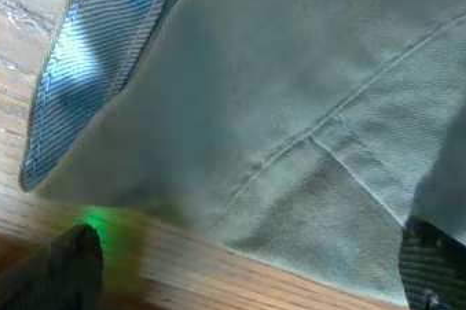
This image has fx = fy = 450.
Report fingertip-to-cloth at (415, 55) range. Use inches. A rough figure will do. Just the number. 2
